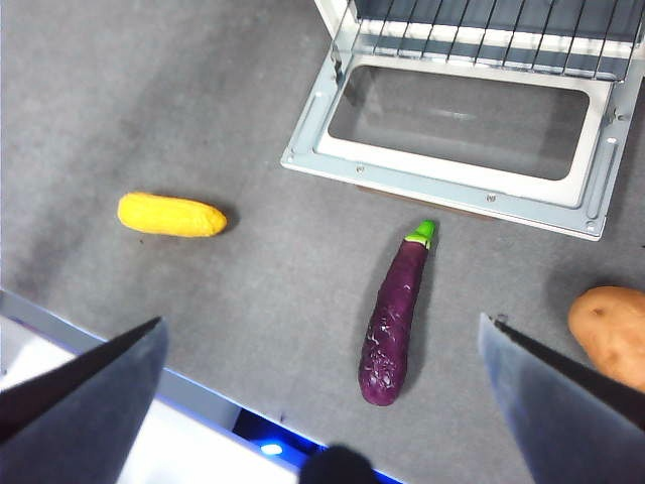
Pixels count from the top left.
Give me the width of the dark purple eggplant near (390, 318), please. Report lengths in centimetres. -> Something like 3.4 centimetres.
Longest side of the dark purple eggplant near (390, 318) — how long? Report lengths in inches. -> Best guess, 6.1 inches.
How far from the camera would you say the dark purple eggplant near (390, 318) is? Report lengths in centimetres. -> Roughly 38.7 centimetres from the viewpoint.
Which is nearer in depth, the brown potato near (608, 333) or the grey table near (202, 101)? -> Closer: the brown potato
